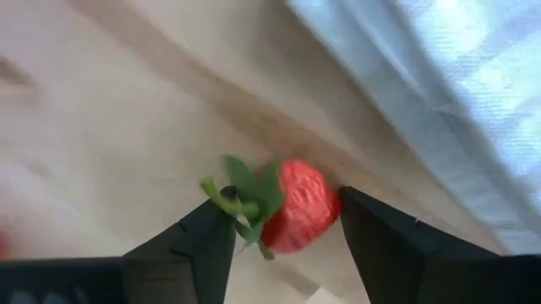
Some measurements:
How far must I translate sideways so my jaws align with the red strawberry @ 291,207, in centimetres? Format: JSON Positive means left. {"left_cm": 0.3}
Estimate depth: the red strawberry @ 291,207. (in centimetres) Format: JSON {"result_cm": 9.7}
